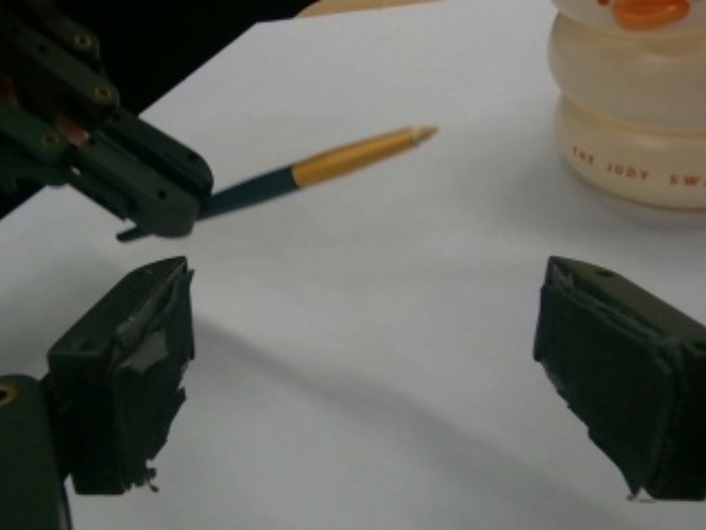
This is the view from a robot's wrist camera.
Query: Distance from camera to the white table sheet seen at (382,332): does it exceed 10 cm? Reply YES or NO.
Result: YES
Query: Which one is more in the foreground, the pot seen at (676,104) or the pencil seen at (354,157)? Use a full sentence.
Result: When the pot seen at (676,104) and the pencil seen at (354,157) are compared by distance to the camera, the closer is the pencil.
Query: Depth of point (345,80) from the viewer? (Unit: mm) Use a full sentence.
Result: Seen from the camera, point (345,80) lies at a depth of 371 mm.
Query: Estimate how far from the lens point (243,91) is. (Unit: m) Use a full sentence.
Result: Measured from the camera, point (243,91) is 0.436 m away.
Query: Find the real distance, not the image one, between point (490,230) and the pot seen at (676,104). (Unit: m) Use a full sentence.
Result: The straight-line distance between point (490,230) and the pot seen at (676,104) is 0.078 m.
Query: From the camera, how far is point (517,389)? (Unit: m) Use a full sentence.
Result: From the lens, point (517,389) is about 0.159 m away.
